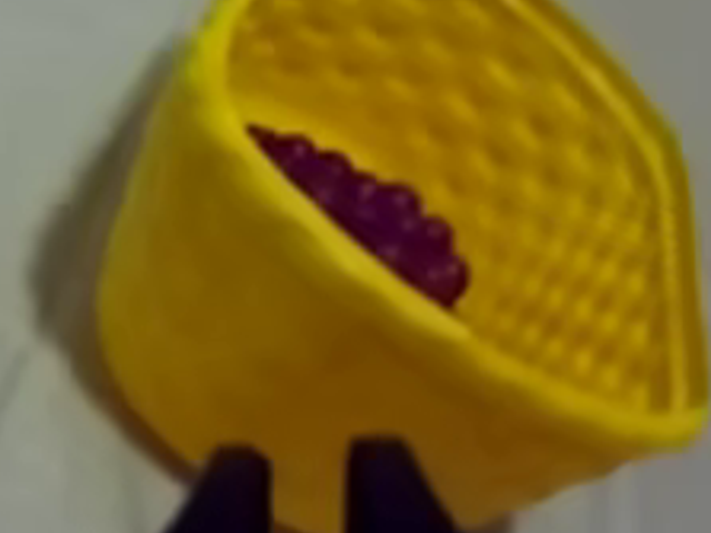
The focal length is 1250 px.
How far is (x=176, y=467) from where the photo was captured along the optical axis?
1.174 feet

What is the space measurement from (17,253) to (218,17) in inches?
4.09

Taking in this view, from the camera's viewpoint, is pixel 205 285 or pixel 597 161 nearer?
pixel 205 285

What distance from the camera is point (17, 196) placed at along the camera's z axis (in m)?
0.384

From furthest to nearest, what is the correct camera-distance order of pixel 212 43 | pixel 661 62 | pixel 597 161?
pixel 661 62, pixel 597 161, pixel 212 43

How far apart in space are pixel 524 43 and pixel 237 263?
0.215m

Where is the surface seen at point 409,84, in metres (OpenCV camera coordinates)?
(0.021, -0.072, 0.489)

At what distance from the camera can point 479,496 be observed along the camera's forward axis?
0.344m

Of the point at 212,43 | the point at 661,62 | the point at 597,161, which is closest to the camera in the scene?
the point at 212,43

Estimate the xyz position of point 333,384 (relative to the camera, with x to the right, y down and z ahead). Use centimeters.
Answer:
(-0.6, 2.9, 31.0)

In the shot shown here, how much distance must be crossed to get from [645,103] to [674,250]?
0.243ft

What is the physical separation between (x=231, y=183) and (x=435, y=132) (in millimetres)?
221

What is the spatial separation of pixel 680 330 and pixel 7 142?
22.5 cm

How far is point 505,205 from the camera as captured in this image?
1.631ft

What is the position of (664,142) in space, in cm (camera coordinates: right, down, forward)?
(11.8, -4.7, 46.2)

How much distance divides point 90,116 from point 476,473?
19.4 cm

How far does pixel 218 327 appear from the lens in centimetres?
31.3

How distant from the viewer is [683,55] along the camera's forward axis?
0.688 meters

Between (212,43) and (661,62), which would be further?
(661,62)

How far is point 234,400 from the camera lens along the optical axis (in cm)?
32.7

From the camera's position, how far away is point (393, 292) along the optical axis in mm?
290

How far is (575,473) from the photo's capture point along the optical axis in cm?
33.7
